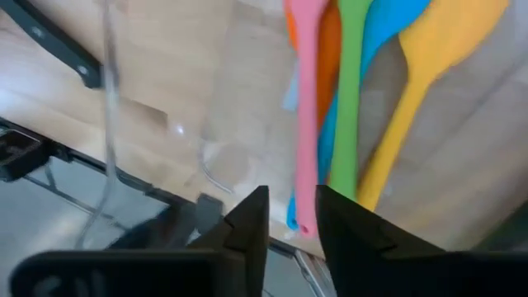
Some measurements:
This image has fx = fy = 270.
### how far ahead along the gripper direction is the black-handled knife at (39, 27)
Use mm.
121 millimetres.

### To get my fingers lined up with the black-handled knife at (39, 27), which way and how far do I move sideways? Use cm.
About 18.0 centimetres to the left.

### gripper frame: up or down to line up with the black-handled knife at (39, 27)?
Move the gripper up.

